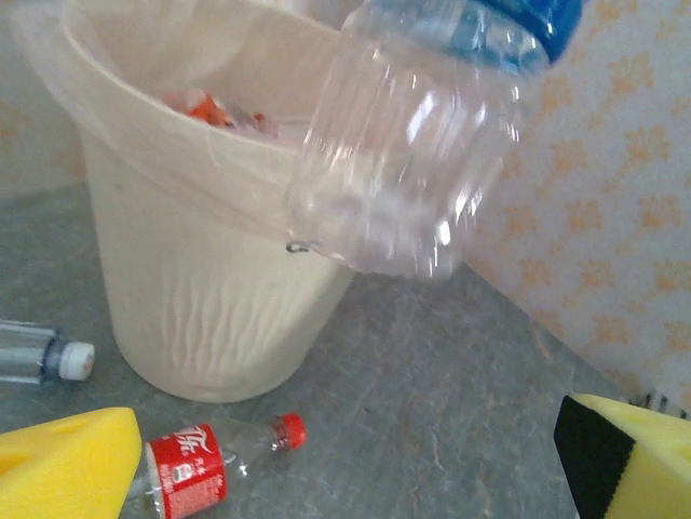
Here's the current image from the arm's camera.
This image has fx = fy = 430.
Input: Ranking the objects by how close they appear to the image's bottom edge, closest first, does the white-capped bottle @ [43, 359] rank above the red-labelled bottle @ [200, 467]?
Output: no
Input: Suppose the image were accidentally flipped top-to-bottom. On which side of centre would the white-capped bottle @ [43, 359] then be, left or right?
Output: left
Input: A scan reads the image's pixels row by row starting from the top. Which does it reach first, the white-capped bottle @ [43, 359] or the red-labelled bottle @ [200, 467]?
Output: the white-capped bottle
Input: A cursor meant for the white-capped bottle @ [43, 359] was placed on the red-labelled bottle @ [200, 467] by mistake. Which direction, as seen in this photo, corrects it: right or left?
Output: left
